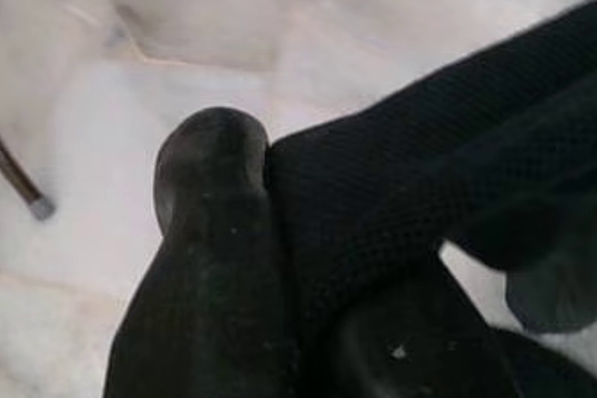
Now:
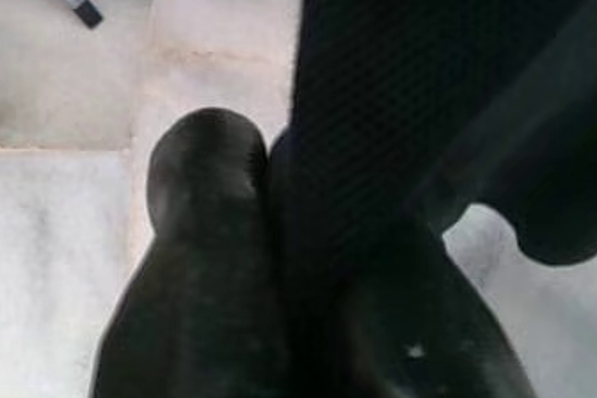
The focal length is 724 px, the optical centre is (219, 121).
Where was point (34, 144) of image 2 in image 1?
[178, 58]
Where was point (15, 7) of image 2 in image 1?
out of view
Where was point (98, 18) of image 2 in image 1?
out of view
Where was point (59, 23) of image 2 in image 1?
out of view
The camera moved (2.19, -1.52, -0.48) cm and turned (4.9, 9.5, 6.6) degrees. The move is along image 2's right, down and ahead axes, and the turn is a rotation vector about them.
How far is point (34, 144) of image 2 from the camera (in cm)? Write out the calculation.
Same point in image 1: (178, 58)
Lens distortion: small
With the camera's turn undone = (178, 58) rotated by (-4.9, -9.5, -6.6) degrees = (52, 132)
Disparity in x = 52 − 34 = 18 px
Pixels from centre = 52 − 219 = -167 px
Depth = (focal length × move right − pixels from centre × move ahead) ÷ disparity = (724 × 2.19 − (-167) × (-0.48)) ÷ 18 = (1585.56 − 80.16) ÷ 18 = 1505.4 ÷ 18 = 83.6 cm
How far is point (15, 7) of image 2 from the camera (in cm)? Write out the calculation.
Same point in image 1: out of view, so can't triangulate
Depth ≈ 90.7 cm
